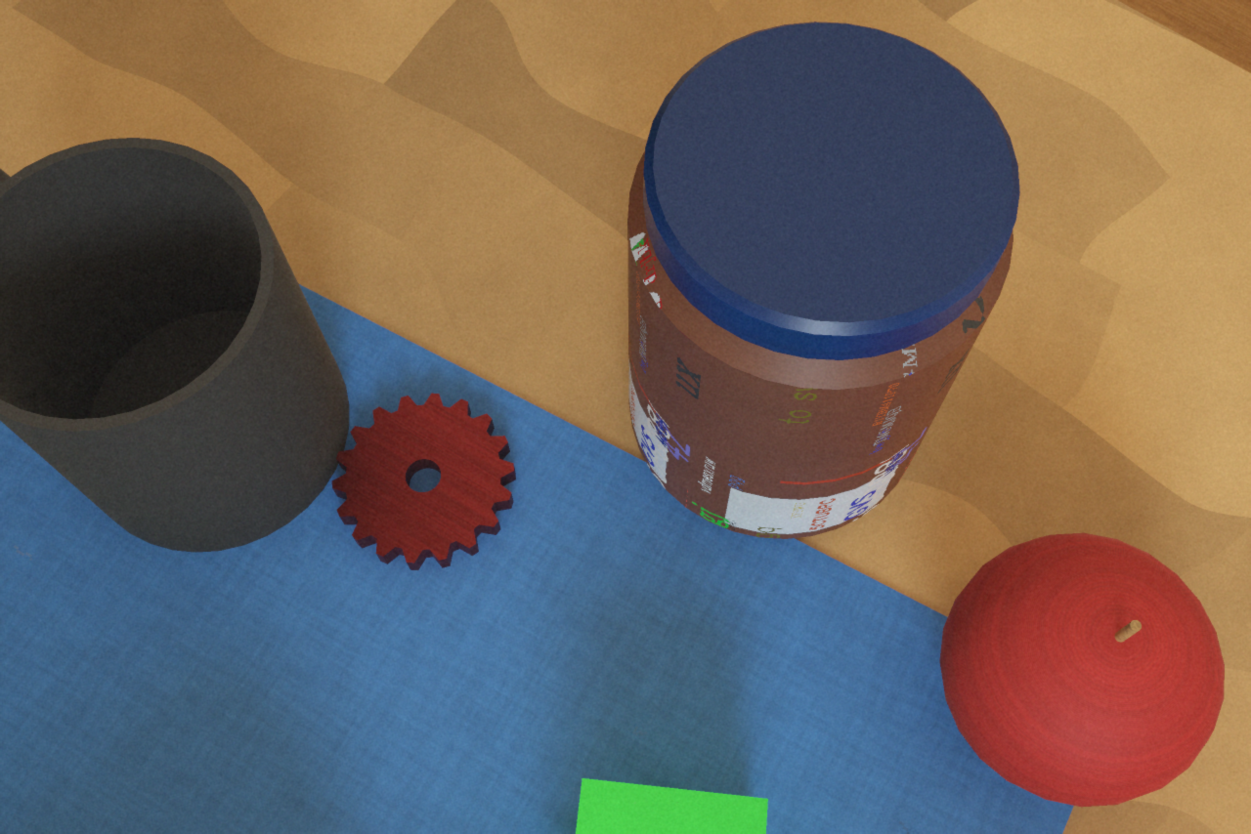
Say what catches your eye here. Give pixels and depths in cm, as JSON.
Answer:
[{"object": "gear", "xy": [436, 509], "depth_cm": 36.6}]

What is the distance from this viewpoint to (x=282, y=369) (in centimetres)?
32.0

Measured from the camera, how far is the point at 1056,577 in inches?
12.01

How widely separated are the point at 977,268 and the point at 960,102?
0.042m

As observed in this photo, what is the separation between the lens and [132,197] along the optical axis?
33.8 centimetres

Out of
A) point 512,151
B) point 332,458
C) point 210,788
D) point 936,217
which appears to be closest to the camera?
point 936,217

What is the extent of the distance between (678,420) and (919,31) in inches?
8.09

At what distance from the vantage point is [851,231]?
0.264m

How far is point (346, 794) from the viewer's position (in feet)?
1.121

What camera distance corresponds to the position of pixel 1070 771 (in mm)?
298

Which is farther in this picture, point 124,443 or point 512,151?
point 512,151

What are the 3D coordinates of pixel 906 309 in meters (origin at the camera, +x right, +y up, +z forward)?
(0.056, 0.022, 0.257)

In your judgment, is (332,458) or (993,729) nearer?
(993,729)

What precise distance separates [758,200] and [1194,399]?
19.3 centimetres

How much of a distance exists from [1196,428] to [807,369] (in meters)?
0.176

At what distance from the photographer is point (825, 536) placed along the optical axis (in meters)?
0.371

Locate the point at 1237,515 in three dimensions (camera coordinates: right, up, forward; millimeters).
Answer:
(179, -29, 373)

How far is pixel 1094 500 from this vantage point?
37.5 cm
